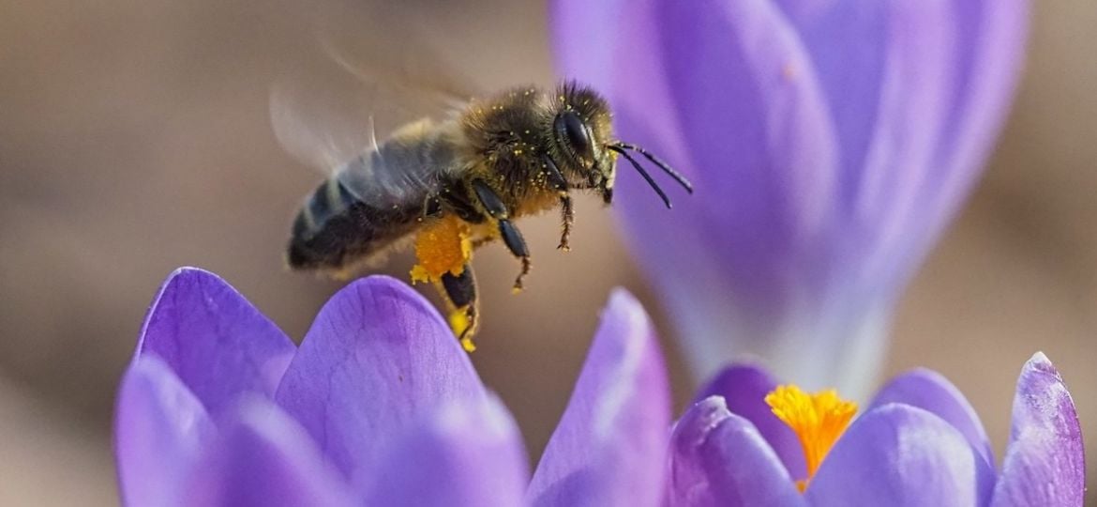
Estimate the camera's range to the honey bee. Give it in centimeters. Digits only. 8.1
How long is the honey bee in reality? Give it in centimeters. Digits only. 1.4
